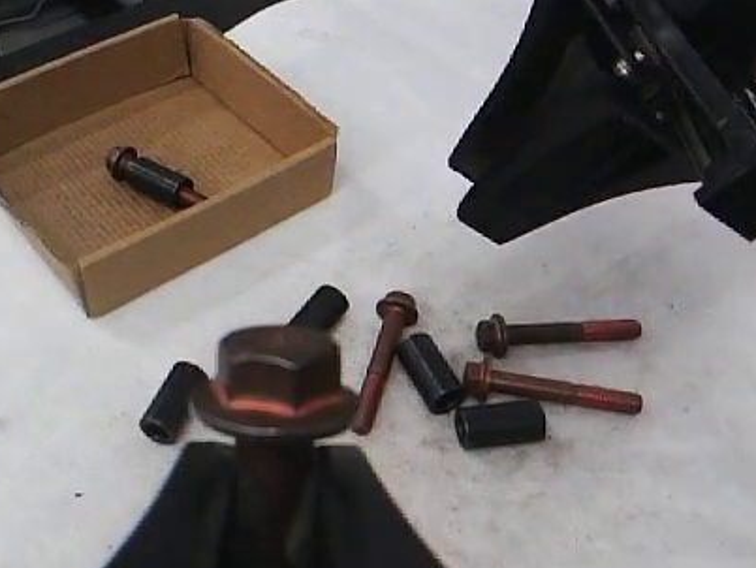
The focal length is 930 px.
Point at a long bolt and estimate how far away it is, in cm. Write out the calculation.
Position in the image: (482, 380)
Edge pixels: (463, 376), (641, 396)
Span in pixels = √((641 - 463)² + (396 - 376)²) = 179 px
Actual span ≈ 7.5 cm
Depth = focal length × actual span / span in pixels = 930 × 7.5 / 179 = 39.0 cm
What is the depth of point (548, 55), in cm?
29.7
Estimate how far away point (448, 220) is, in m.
0.49
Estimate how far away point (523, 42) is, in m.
0.30
